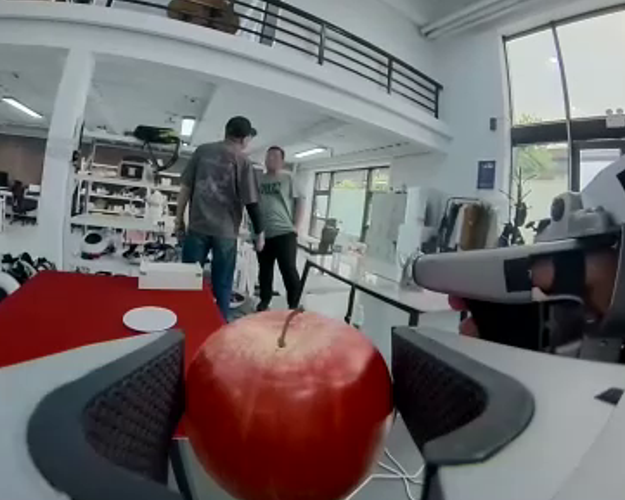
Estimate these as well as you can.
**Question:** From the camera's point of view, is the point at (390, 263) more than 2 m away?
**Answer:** yep

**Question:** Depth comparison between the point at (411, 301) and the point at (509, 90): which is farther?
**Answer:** Ranking the point at (411, 301) and the point at (509, 90) by depth, the farther comes out as the point at (509, 90).

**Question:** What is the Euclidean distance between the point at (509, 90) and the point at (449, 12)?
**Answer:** The segment joining the point at (509, 90) and the point at (449, 12) has a length of 2.02 m.

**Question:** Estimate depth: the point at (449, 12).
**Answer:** The camera is separated from the point at (449, 12) by 3.50 m.

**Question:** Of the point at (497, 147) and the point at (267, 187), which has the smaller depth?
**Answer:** Between the point at (497, 147) and the point at (267, 187), the one closer to the camera is the point at (267, 187).

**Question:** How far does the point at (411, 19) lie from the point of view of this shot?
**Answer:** The point at (411, 19) lies at roughly 3.62 m from the camera.

